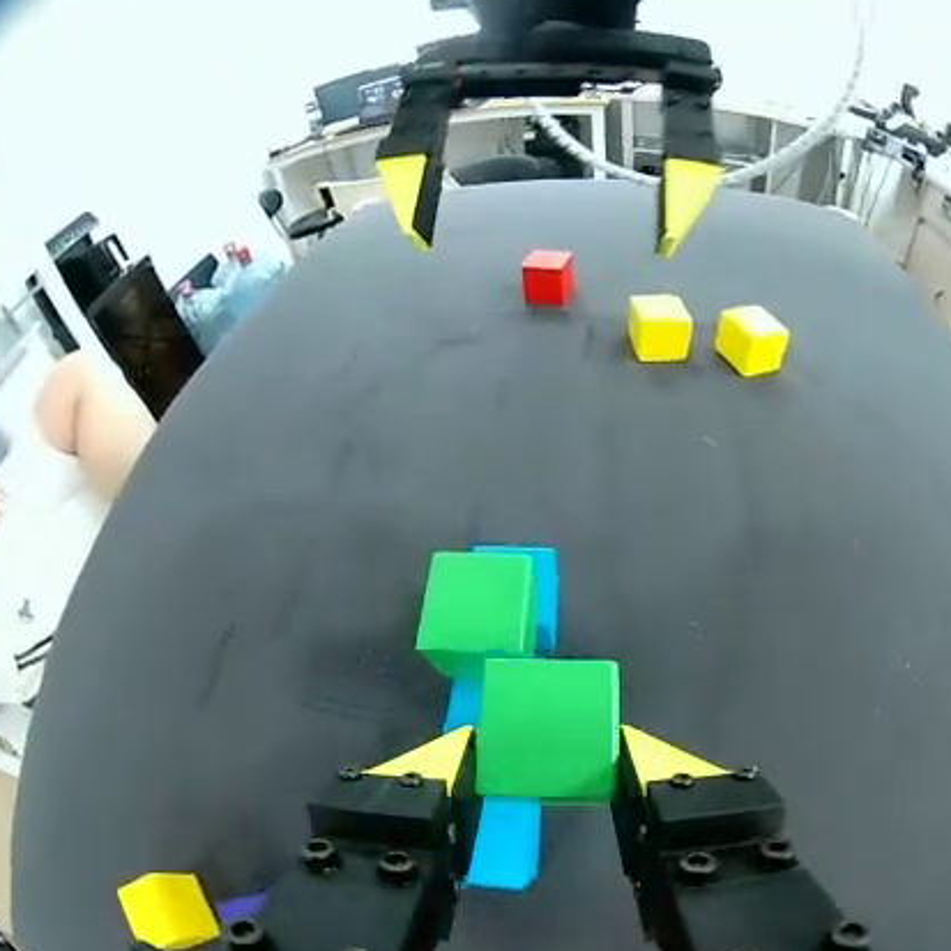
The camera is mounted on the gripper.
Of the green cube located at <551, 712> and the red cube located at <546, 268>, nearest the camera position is the green cube.
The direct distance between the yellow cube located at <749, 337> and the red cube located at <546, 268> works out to 14.3 cm.
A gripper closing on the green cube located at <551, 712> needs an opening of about 2.9 cm.
